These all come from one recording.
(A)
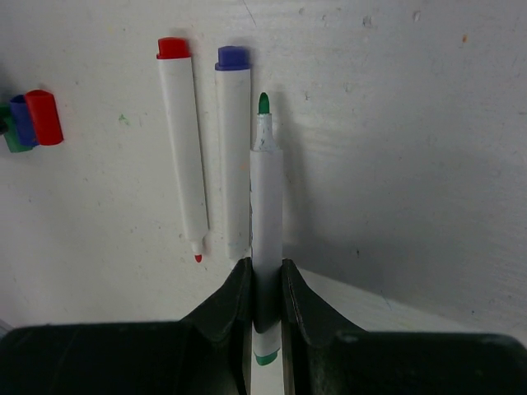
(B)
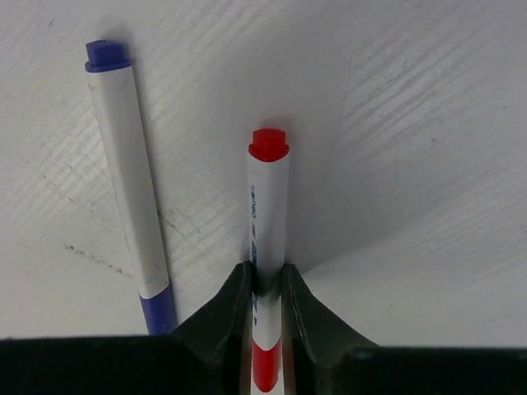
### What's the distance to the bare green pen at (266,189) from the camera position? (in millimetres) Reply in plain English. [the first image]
The depth is 114 mm.

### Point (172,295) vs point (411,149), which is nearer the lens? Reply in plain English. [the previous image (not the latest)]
Point (411,149) is in front.

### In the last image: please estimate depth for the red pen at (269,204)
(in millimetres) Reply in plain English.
The depth is 122 mm.

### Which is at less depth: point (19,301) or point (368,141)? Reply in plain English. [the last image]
That's point (368,141).

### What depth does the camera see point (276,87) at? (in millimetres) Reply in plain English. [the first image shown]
Roughly 118 mm from the viewpoint.

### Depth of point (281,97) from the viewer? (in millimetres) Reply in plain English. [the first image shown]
Roughly 119 mm.

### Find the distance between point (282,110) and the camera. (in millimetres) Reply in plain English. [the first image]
Approximately 121 mm.

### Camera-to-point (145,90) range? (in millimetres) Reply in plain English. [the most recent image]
Depth: 122 mm.

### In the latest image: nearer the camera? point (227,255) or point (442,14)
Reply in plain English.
Point (442,14), it seems.

